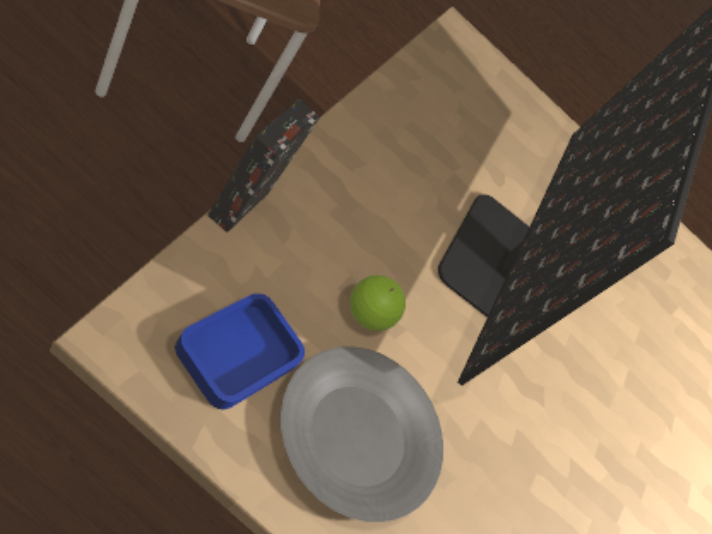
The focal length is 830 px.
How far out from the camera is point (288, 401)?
3.307 feet

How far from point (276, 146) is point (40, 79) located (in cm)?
135.3

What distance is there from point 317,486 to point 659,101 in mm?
684

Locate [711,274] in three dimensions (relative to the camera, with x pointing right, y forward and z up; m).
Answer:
(0.681, 1.585, -0.015)

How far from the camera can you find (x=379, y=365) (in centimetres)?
110.0

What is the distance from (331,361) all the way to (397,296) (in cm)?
12.6

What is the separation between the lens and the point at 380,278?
3.651 ft

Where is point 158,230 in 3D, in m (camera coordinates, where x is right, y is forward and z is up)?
(-0.484, 2.041, 0.090)

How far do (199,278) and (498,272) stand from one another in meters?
0.489

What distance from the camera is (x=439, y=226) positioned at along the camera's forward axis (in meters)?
1.305

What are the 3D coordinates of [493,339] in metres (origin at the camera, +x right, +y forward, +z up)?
(0.177, 1.060, -0.093)

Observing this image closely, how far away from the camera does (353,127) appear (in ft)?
4.346

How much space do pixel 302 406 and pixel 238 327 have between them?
0.128m

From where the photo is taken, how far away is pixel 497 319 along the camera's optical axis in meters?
1.108

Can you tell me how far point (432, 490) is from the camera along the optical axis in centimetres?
103.7

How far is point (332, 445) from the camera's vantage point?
1.025 metres

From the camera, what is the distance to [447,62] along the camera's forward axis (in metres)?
1.522
